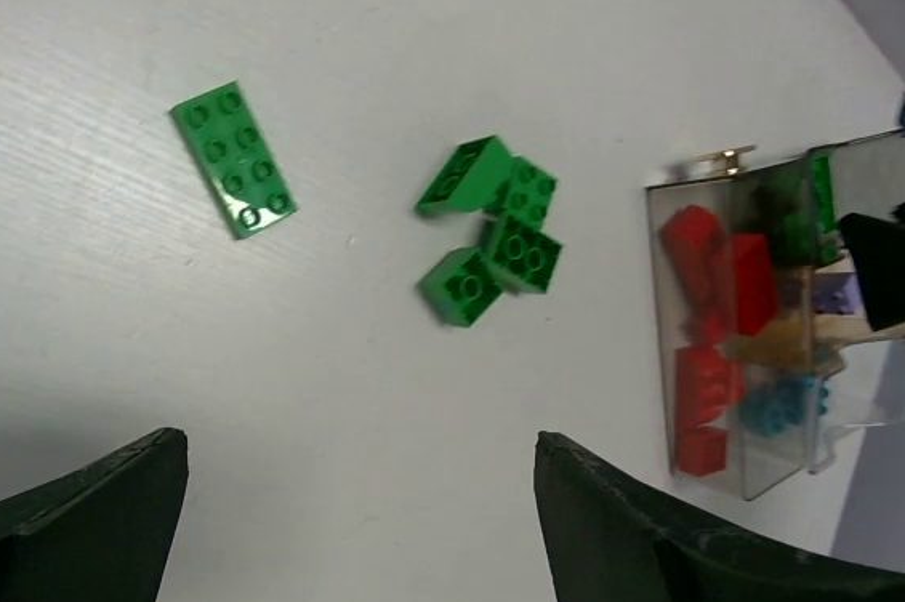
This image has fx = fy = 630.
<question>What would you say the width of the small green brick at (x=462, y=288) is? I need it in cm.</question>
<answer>Maybe 3.8 centimetres.</answer>
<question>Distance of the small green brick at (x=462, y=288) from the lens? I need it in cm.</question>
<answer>34.0 centimetres or so.</answer>
